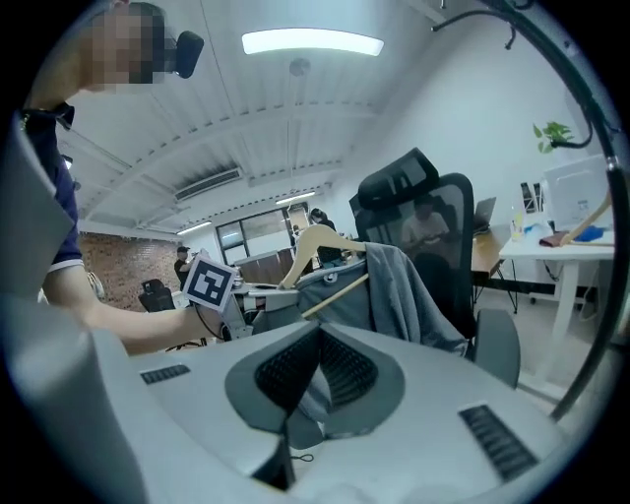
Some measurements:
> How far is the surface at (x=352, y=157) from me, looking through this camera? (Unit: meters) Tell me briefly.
2.89m or so.
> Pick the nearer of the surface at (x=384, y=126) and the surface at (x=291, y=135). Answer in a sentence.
The closer one is the surface at (x=384, y=126).
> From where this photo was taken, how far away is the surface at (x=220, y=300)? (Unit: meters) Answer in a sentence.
I'd estimate 0.18m.
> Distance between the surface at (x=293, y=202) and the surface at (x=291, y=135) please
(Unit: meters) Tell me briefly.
Approximately 2.34m.
